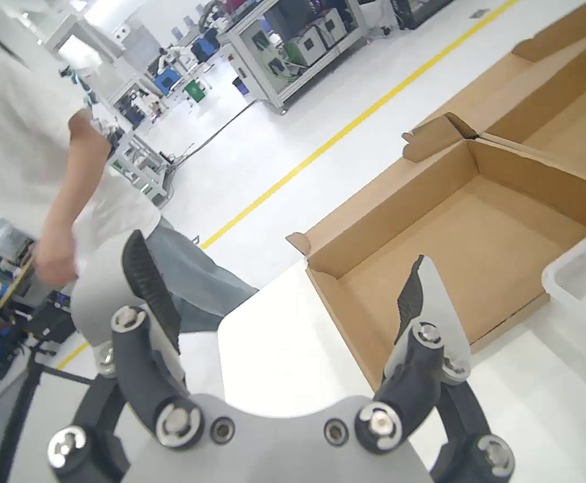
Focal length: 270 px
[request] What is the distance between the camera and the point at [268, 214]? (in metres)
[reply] 1.980 m
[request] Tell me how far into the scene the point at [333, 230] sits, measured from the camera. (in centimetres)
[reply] 63.7 cm
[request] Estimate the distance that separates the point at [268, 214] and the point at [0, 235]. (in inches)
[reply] 134.4 in
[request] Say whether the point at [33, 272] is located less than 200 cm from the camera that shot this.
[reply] no
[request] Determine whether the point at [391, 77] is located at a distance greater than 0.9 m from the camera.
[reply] yes
